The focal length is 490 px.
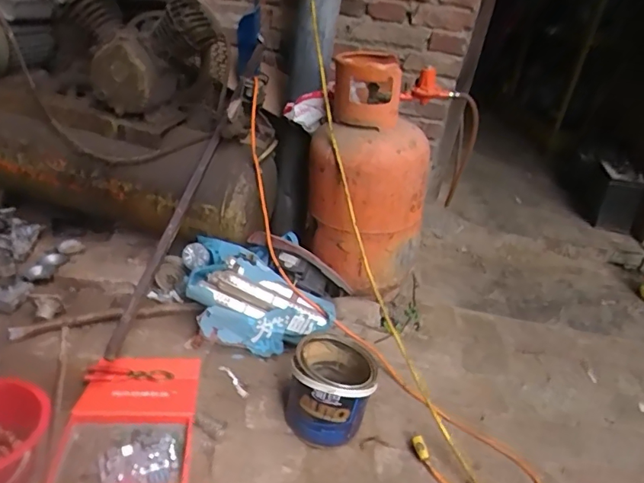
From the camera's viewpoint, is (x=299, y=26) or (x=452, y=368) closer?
(x=452, y=368)

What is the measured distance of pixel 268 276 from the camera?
3.843 ft

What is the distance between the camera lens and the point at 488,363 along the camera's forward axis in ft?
3.837

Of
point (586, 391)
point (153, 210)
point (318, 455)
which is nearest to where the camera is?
point (318, 455)

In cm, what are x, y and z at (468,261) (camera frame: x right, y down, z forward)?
(47.4, 6.5, 157.4)

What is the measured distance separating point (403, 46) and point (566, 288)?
0.885 meters

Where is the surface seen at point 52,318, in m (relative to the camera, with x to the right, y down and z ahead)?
(-0.614, 0.176, 1.107)

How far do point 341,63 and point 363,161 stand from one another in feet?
0.773

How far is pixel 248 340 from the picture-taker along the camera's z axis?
109.2 cm

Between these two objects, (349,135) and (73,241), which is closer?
(349,135)

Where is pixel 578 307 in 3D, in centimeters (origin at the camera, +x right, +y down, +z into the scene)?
(72.7, 18.6, 137.7)

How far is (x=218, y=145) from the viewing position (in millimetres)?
1255

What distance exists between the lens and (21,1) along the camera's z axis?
1263mm

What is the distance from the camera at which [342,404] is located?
860 mm

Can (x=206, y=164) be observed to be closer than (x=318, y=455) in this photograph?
No

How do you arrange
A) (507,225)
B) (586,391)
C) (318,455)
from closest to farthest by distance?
(318,455), (586,391), (507,225)

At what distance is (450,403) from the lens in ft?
3.427

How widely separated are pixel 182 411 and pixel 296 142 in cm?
83.4

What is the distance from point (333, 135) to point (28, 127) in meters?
0.782

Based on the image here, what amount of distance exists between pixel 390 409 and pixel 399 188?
50.9cm

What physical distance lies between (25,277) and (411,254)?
3.217 feet

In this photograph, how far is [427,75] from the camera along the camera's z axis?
3.824 feet

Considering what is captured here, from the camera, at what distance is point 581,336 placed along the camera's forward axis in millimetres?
1289
